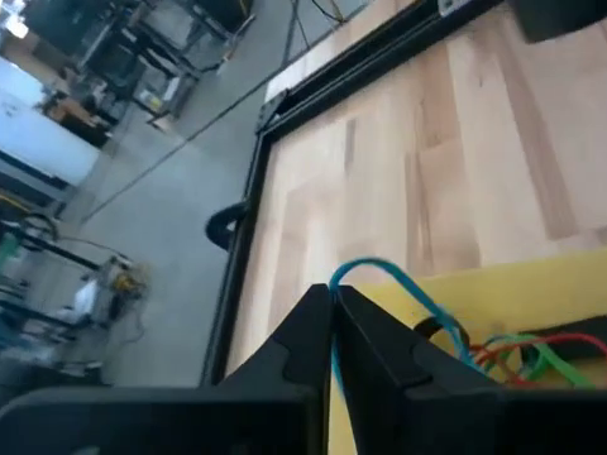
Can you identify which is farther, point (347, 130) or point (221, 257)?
point (221, 257)

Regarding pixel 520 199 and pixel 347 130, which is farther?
pixel 347 130

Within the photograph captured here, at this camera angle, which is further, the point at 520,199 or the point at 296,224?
the point at 296,224

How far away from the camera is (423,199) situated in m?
0.355

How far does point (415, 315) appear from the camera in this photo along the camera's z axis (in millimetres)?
280

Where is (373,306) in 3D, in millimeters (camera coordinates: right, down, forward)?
(15, 17, 91)

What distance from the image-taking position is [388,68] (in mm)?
481

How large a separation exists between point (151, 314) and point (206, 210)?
0.727 m

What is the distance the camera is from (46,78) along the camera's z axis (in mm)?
4510

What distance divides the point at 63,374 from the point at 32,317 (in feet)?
3.498

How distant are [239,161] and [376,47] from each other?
220.5 centimetres

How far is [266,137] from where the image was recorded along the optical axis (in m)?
0.589

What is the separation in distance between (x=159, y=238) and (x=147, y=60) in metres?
2.196

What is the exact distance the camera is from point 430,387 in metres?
0.058

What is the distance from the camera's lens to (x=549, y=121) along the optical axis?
30.6 centimetres

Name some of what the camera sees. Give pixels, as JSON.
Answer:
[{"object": "thin blue rubber band", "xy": [404, 279]}]

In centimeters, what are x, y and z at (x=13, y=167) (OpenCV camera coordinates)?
(-329.0, -68.1, 453.9)

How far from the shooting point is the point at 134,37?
3906mm
